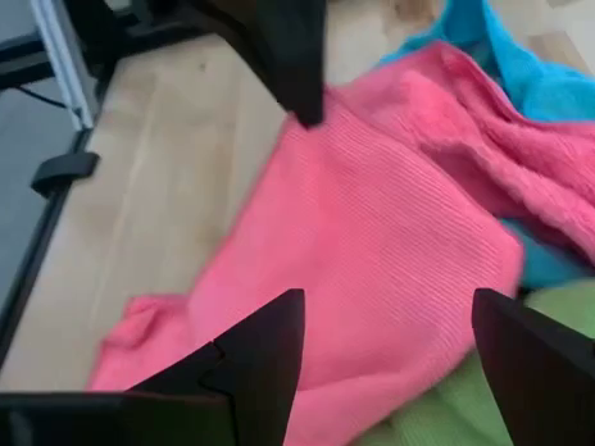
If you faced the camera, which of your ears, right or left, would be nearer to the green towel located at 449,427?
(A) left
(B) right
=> (A) left
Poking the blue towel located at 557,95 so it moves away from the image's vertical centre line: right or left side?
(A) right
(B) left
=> (B) left
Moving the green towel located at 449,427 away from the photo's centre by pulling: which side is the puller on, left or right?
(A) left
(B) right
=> (B) right
